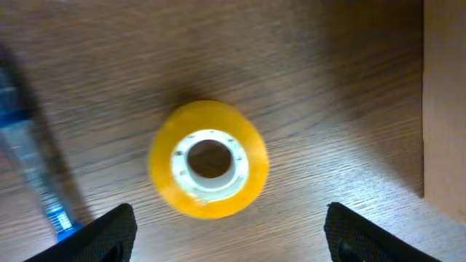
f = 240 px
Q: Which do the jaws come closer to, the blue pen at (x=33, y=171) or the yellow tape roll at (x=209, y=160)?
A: The yellow tape roll.
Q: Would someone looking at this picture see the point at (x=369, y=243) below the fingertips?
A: Yes.
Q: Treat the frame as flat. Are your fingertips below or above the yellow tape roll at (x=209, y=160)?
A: Below.
